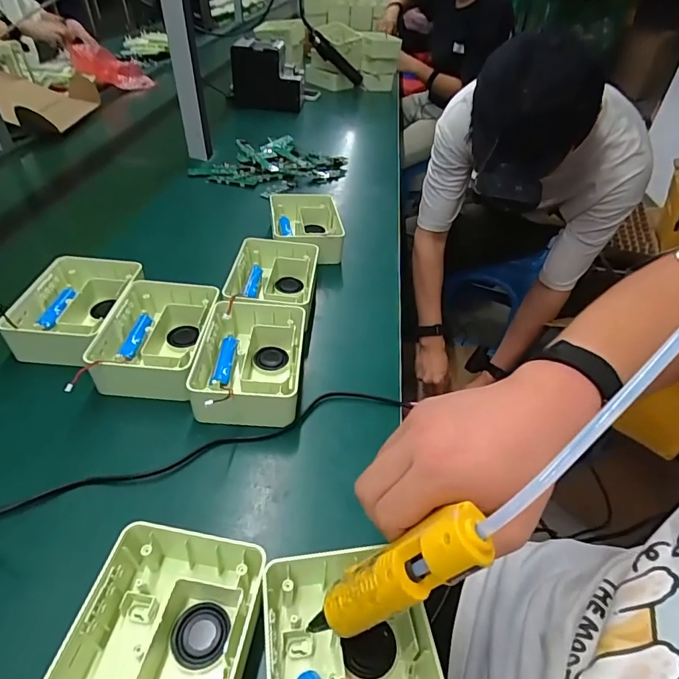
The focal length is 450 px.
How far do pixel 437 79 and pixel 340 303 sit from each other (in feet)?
5.017

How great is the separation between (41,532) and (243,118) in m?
1.269

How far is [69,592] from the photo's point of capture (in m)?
0.328

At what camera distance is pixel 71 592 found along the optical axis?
32.8cm

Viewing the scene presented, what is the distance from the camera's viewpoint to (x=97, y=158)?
1.121m

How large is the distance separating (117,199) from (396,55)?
3.459ft

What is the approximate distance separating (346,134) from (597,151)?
25.14 inches

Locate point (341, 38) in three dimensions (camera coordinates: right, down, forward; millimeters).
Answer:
(7, -924, 1383)

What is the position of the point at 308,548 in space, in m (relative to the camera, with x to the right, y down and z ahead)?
(-0.025, 0.169, 0.366)

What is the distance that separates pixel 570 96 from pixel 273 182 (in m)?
0.521

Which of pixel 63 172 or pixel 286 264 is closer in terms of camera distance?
pixel 286 264

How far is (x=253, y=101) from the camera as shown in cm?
129.8

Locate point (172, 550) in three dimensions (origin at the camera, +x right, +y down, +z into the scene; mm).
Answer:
(-130, 165, 352)

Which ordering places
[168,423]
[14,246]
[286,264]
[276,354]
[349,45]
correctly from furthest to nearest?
[349,45], [14,246], [286,264], [276,354], [168,423]

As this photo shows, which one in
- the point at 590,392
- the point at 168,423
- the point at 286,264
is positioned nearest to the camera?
the point at 590,392

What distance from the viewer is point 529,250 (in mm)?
1332

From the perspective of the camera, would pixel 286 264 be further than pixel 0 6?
No

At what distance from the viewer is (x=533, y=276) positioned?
4.210 feet

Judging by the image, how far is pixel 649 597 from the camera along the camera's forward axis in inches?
11.88

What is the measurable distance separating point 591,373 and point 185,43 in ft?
2.823

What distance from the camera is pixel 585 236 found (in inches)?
35.88

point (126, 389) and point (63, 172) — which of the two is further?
point (63, 172)

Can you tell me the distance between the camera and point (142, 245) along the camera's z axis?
3.305 ft
